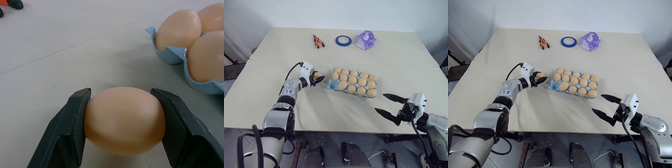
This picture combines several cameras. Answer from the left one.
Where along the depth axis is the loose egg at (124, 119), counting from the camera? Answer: 6.8 cm
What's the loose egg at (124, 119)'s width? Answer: 4.4 cm
